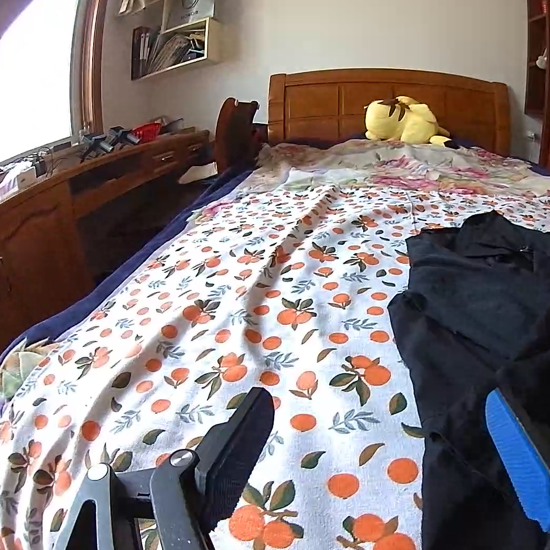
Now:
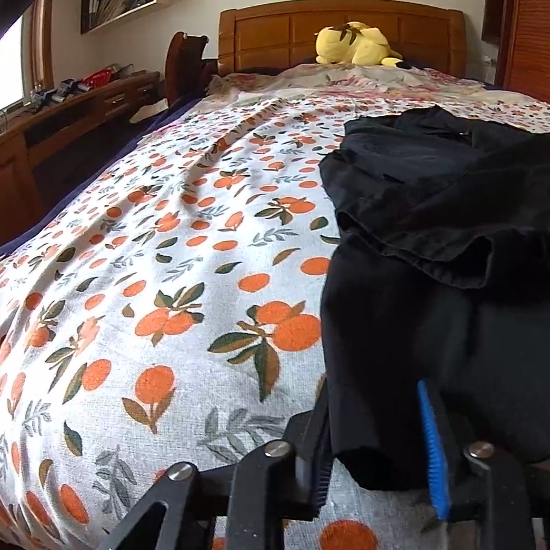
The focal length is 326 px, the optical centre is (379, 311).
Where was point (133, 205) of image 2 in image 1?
[189, 324]
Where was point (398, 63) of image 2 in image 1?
[447, 142]
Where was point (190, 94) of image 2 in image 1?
[240, 163]
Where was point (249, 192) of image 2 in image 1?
[319, 342]
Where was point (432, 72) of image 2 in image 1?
[479, 151]
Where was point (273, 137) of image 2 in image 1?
[333, 249]
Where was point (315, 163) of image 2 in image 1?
[382, 300]
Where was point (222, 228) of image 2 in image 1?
[294, 389]
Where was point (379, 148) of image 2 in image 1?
[447, 289]
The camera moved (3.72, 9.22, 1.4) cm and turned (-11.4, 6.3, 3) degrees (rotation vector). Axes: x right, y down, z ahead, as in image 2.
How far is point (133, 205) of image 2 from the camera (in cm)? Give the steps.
In image 1: (189, 324)
Lens distortion: too large to triangulate
Estimated depth ≈ 29.3 cm
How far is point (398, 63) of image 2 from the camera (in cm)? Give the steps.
In image 1: (447, 142)
Lens distortion: too large to triangulate
Estimated depth ≈ 126.0 cm
